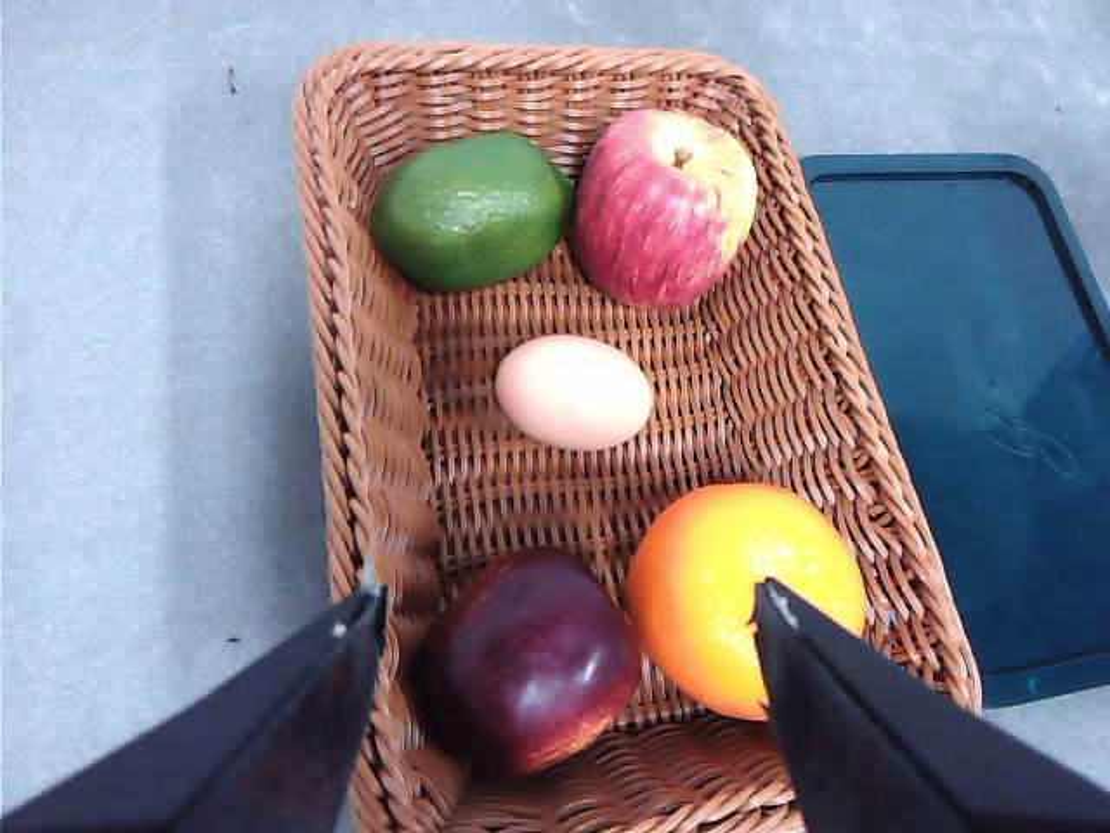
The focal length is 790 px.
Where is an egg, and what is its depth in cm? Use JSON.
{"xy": [573, 391], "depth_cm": 28.6}
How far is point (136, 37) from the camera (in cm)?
36.7
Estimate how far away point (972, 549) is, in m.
0.35
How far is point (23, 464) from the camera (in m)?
0.28
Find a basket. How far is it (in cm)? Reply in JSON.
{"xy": [437, 490], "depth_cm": 30.2}
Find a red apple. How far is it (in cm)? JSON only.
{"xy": [665, 203], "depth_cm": 28.9}
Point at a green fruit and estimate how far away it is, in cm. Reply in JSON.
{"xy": [472, 209], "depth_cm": 29.1}
